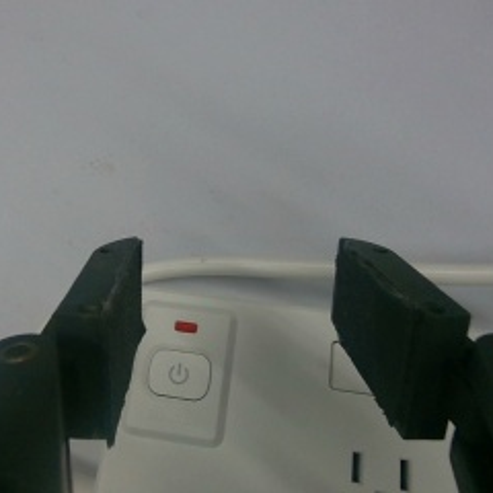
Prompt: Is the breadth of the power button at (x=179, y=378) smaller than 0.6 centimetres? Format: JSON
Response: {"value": false}

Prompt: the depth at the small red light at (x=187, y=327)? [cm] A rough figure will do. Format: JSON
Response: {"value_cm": 13}

